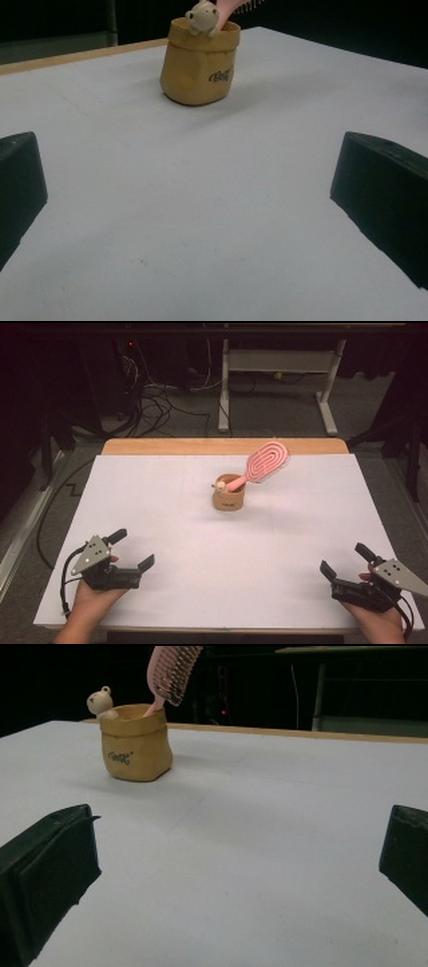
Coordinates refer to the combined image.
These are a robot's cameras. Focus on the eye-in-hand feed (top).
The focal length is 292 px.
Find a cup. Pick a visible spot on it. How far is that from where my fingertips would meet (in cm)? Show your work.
Where the fingertips would meet: at (187, 148), depth ≈ 10.8 cm
Cup: at (198, 63), depth ≈ 29.5 cm
Forward = object depth - fingertip depth = 29.5 - 10.8 = 18.7 cm
Right of the fingertips ≈ 2.0 cm
Down from the fingertips ≈ -9.4 cm
Straight-line distance = sqrt(forward^2 + right^2 + down^2) = sqrt(18.7^2 + 2.0^2 + (-9.4)^2) = 21.0 cm
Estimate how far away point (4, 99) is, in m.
0.31
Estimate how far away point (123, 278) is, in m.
0.15
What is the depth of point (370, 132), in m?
0.30
